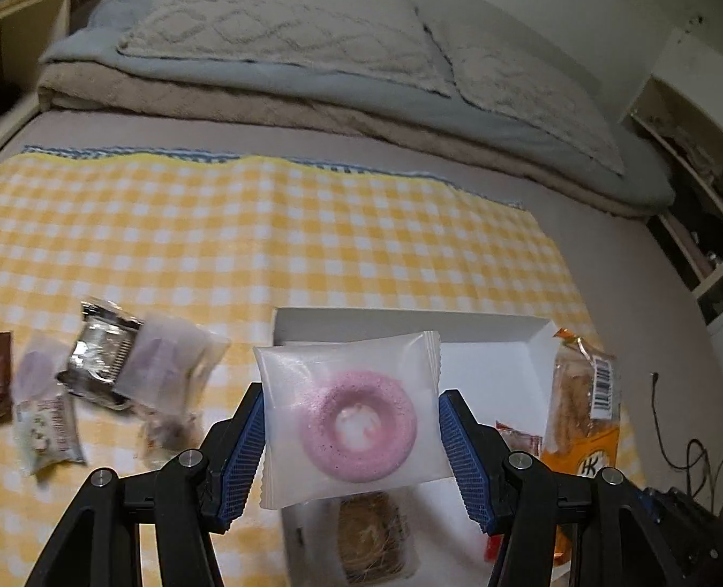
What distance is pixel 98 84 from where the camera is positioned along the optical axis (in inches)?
13.97

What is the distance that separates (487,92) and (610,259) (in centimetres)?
42.0

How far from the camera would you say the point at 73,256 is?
0.287 meters

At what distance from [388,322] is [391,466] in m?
0.210

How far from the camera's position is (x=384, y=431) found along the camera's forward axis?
0.356ft

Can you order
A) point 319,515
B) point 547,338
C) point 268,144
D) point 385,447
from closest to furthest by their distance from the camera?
point 385,447, point 319,515, point 547,338, point 268,144

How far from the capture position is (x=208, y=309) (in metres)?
0.308

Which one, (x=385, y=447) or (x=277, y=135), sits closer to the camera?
(x=385, y=447)

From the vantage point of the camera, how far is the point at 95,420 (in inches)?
8.18

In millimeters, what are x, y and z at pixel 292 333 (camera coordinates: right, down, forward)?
(-62, 36, 300)

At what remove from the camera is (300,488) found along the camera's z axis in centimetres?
10.2

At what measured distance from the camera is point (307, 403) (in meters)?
0.109

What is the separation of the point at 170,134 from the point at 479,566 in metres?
0.684

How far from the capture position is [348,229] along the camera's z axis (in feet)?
1.312

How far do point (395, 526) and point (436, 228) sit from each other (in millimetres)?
350

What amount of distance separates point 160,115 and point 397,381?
563 mm

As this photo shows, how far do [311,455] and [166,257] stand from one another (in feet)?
1.030

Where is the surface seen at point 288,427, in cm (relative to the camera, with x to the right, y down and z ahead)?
(-2.4, 4.5, 10.7)

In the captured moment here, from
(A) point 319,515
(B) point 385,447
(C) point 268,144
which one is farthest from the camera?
(C) point 268,144

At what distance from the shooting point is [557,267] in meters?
0.454

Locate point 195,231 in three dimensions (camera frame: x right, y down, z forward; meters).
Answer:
(-0.194, -0.073, 0.357)

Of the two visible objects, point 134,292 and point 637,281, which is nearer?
point 134,292

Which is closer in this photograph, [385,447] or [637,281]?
[385,447]
